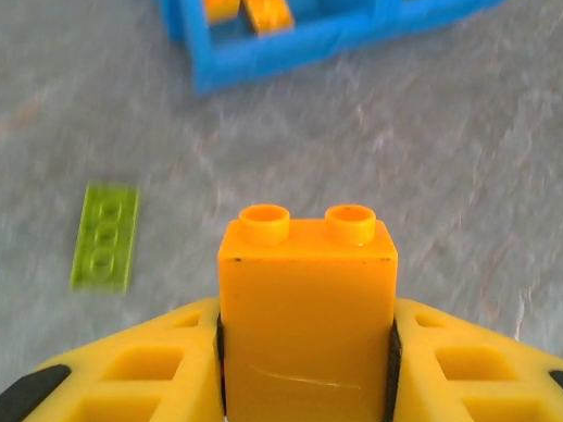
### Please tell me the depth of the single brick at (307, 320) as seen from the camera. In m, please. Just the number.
0.075

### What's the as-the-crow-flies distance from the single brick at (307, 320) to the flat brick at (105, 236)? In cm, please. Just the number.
22.6

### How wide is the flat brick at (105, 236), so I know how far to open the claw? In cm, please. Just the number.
3.4

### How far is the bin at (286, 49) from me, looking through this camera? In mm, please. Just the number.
302

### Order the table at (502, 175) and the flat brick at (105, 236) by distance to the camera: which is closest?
flat brick

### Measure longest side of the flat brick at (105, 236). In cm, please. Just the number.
6.4

